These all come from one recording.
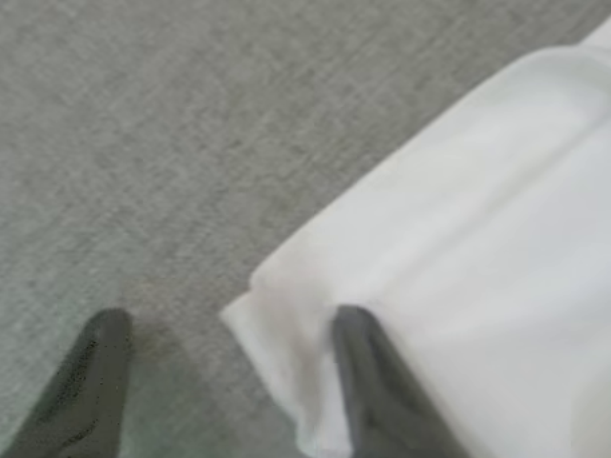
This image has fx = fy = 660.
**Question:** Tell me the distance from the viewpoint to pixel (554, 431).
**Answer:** 105 mm

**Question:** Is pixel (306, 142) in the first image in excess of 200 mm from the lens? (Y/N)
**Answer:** N

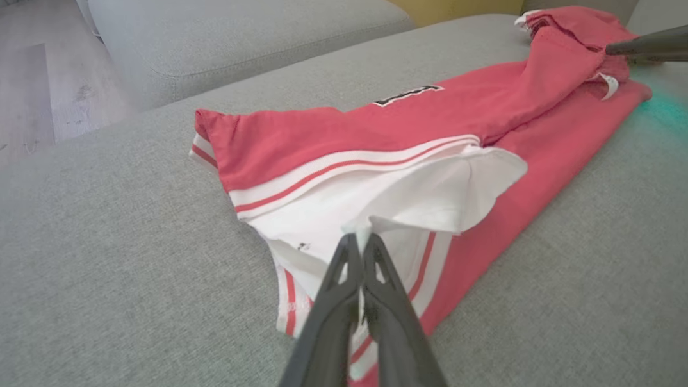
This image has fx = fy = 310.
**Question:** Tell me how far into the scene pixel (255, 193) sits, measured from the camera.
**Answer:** 180 mm

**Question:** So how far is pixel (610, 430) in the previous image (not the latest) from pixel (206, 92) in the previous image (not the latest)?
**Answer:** 86 mm

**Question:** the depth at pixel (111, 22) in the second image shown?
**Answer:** 746 mm

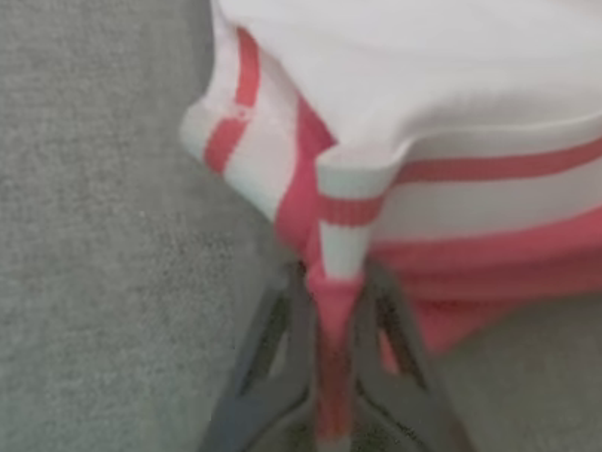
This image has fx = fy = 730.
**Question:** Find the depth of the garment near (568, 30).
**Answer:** 149 mm

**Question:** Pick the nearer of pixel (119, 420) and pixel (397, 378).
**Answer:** pixel (397, 378)

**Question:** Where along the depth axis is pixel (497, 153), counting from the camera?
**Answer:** 116 mm

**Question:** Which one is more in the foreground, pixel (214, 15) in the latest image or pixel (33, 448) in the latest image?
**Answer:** pixel (33, 448) in the latest image

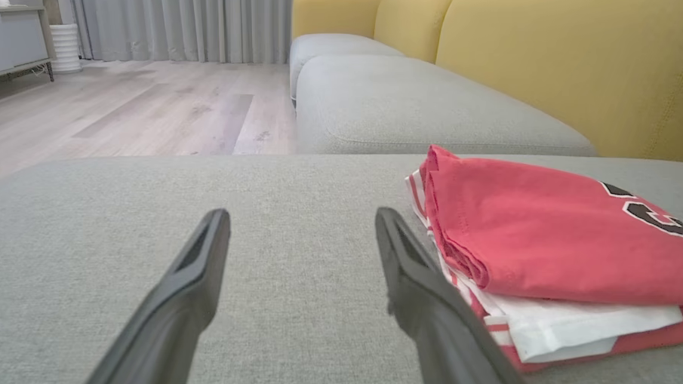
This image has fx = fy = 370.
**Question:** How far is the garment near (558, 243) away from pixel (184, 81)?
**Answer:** 2734 mm

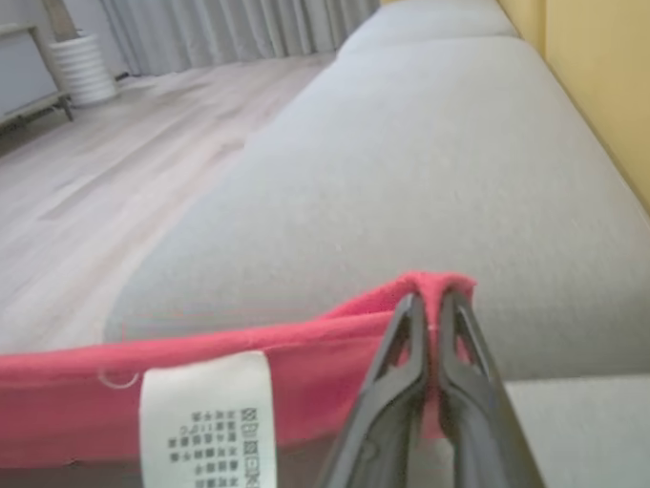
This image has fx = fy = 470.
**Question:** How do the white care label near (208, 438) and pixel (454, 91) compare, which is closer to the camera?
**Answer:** the white care label near (208, 438)

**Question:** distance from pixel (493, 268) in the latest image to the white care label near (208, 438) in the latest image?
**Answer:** 319 mm

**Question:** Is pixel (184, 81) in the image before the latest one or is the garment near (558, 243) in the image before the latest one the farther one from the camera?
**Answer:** pixel (184, 81) in the image before the latest one

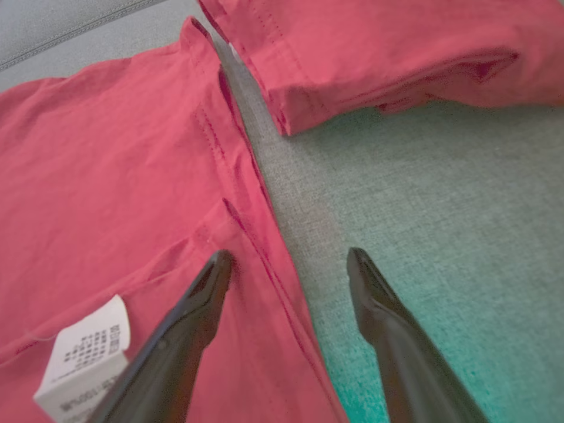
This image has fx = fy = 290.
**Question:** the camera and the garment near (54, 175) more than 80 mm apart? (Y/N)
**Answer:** Y

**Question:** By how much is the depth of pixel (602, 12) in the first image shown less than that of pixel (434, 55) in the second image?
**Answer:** 265 mm

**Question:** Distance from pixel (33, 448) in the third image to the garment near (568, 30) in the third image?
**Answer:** 127 mm

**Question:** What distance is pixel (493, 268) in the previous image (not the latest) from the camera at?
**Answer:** 374 mm

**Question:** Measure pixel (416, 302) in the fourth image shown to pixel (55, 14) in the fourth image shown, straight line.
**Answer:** 3542 mm

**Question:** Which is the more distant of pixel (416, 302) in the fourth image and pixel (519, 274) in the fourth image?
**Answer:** pixel (519, 274) in the fourth image

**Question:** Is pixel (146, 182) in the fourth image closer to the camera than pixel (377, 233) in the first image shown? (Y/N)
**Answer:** N

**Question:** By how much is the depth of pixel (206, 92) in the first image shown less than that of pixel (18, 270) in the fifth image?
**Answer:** 1296 mm

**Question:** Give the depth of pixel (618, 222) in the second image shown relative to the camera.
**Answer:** 200 mm

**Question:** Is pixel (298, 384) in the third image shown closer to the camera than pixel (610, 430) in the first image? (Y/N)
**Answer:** Y

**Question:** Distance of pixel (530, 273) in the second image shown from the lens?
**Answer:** 172 mm

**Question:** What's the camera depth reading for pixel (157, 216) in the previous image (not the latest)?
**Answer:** 1512 mm

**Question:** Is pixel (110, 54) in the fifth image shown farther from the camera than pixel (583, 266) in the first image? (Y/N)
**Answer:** Y

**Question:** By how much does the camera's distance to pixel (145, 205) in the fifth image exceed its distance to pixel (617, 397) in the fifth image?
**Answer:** 1376 mm

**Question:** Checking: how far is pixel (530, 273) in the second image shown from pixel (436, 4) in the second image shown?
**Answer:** 698 mm

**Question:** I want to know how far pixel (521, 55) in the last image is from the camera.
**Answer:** 101 mm

